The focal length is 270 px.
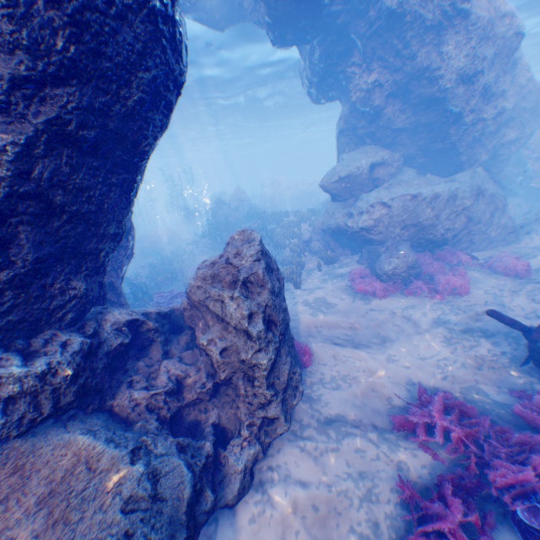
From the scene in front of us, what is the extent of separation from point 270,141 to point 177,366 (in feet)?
186

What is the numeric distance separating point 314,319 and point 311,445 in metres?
4.37

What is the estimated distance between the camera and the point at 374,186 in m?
13.2

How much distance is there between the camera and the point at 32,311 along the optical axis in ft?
12.5

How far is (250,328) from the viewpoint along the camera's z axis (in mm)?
4727

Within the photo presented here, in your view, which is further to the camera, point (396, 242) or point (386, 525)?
point (396, 242)

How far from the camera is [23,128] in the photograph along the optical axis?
3.20m

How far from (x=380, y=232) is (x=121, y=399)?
10.8 meters

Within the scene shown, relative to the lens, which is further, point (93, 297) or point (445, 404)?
point (445, 404)

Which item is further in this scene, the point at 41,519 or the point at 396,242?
the point at 396,242

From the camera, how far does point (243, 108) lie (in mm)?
29547

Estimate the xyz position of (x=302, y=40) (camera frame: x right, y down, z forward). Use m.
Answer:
(1.36, -9.61, 11.29)

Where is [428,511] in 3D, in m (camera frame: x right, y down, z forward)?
(2.45, 3.75, 4.19)

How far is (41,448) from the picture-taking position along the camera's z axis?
3.57m

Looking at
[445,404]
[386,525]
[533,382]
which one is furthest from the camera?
[533,382]

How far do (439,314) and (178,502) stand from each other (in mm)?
9016

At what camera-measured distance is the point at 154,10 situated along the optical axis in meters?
3.43

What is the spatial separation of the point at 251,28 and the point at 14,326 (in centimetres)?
1824

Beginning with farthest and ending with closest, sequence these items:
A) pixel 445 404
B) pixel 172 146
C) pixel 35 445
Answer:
pixel 172 146 → pixel 445 404 → pixel 35 445

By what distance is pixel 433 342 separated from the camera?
7.96 m

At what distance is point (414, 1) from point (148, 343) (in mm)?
13518

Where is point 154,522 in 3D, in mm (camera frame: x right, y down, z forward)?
(-1338, 2936, 3137)

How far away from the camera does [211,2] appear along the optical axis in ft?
36.4
